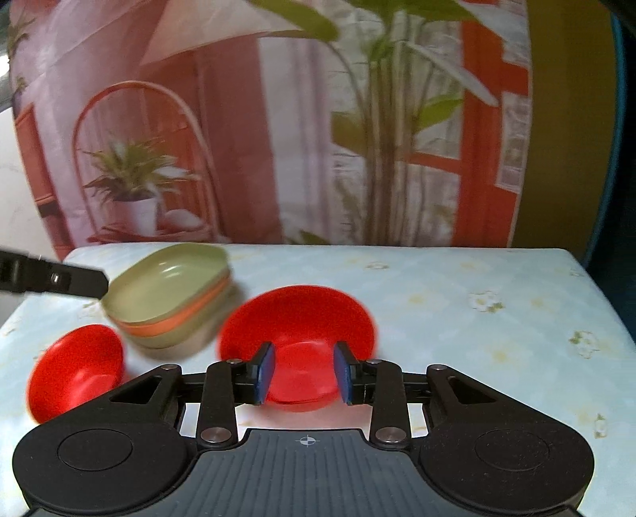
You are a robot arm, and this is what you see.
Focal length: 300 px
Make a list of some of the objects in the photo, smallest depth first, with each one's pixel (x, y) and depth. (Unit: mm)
1. red bowl: [86, 362]; 235 mm
2. orange bowl: [166, 325]; 251 mm
3. red bowl: [303, 324]; 264 mm
4. green bowl: [219, 307]; 326 mm
5. green bowl: [161, 285]; 351 mm

